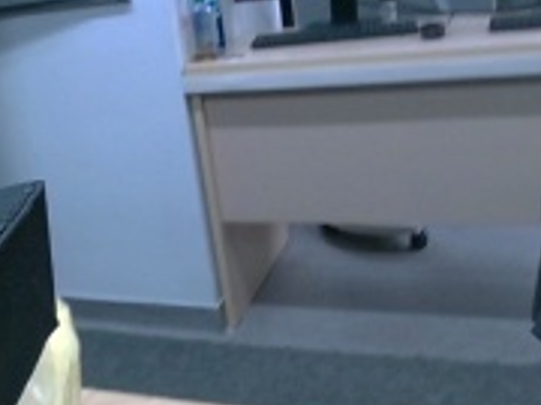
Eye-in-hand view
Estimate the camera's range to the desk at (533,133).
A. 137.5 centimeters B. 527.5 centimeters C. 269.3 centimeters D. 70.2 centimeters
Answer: A
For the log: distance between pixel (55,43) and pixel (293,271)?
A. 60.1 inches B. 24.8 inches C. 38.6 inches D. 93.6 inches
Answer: C
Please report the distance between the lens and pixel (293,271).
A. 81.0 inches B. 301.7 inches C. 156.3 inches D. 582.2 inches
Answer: A
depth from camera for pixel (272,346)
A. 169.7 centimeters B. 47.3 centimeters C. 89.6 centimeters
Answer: A
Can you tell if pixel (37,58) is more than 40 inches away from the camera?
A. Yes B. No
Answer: A
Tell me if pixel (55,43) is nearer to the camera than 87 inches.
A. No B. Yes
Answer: B
